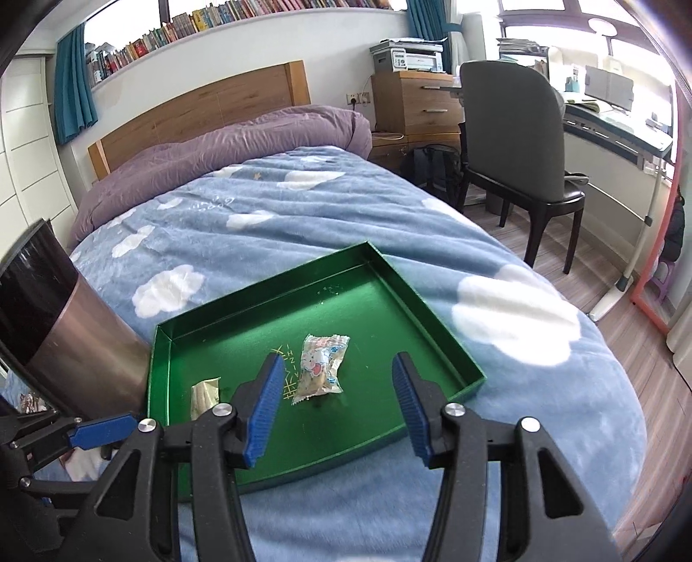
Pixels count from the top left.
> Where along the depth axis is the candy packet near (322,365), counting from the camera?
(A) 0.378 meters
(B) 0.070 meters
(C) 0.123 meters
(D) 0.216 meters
(D) 0.216 meters
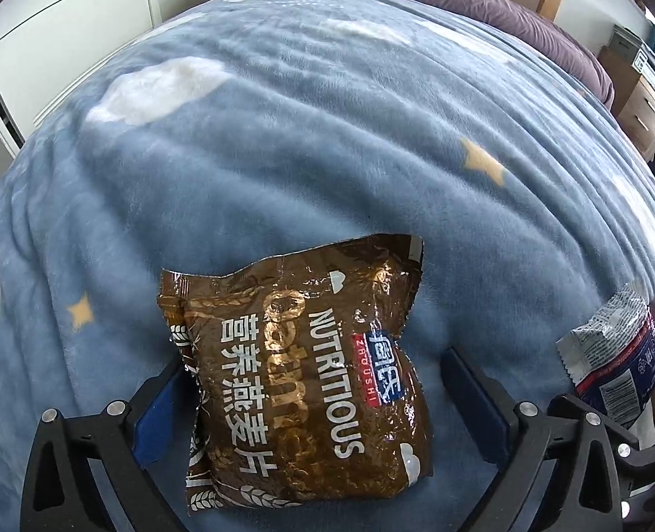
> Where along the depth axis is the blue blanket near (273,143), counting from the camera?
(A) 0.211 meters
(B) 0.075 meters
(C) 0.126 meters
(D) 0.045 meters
(C) 0.126 meters
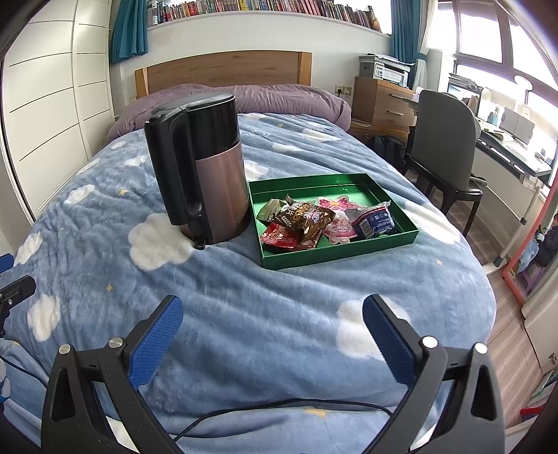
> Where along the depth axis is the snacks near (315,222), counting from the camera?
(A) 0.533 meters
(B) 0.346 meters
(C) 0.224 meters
(B) 0.346 meters
